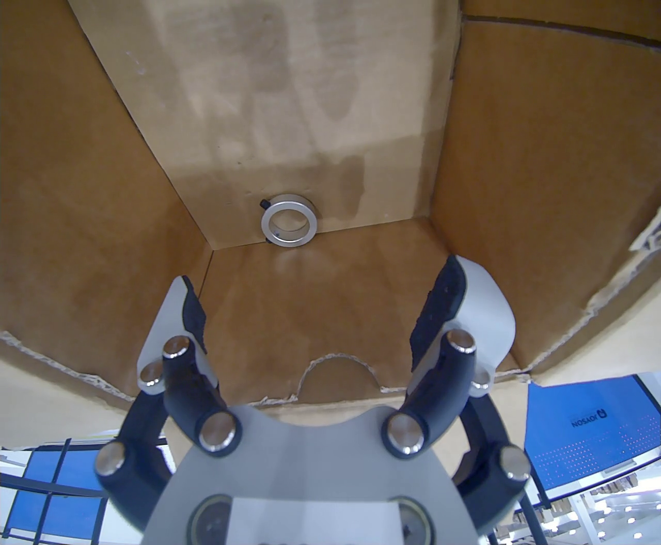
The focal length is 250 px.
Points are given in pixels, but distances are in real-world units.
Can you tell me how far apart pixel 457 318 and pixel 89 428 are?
0.214 meters

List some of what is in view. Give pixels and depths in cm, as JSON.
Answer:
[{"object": "cardboard box", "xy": [93, 206], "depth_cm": 12.8}]

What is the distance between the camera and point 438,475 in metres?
0.050

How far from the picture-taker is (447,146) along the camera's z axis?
181 millimetres

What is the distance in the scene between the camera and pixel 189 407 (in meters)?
0.065

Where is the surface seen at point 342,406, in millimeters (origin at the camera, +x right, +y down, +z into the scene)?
(13, 88, 150)

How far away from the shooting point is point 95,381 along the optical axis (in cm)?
11.6

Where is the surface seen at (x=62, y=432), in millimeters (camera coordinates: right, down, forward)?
(-164, 107, 142)

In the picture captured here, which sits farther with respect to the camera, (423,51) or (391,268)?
(391,268)

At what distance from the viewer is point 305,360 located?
0.551 feet

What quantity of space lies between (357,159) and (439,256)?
106mm

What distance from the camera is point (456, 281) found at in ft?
0.279

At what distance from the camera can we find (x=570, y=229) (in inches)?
3.62

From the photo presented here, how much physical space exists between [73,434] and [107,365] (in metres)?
0.080

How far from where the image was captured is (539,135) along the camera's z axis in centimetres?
9.9

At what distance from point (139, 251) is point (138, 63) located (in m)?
0.116

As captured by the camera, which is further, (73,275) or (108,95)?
(108,95)

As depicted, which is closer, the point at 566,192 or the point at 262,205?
the point at 566,192
